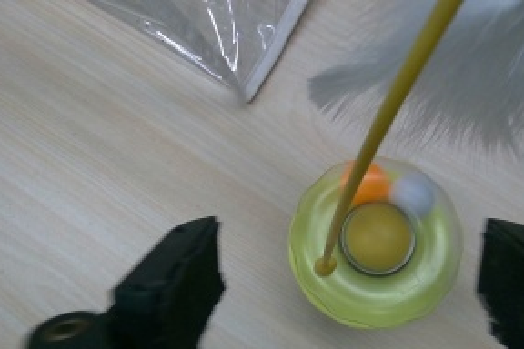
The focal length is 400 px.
estimated width of the small white ball seen at x=412, y=191 (m) = 0.020
dist the orange ball seen at x=375, y=184 to the small white ball seen at x=412, y=191 (m) = 0.018
